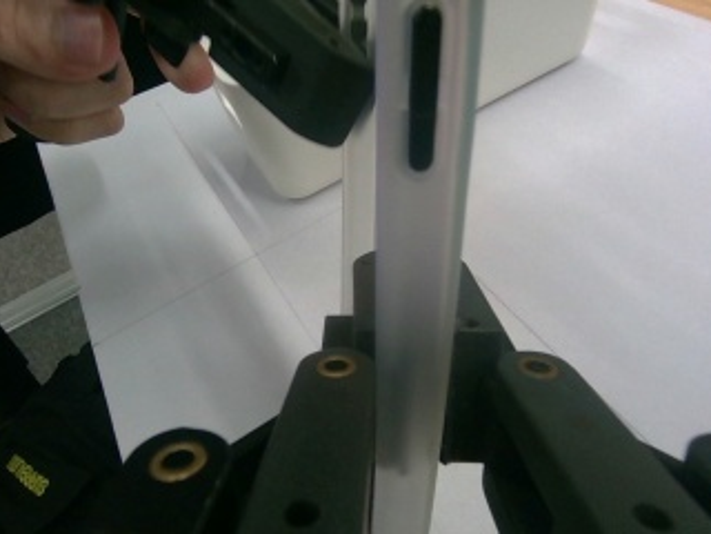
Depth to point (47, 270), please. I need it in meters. 1.244 m
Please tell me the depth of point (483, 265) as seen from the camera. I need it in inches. 10.6 in
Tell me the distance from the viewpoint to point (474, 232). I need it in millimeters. 284 mm
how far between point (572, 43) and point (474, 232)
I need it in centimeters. 18.3 cm
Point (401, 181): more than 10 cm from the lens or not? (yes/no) no
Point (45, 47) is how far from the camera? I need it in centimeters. 12.7 cm
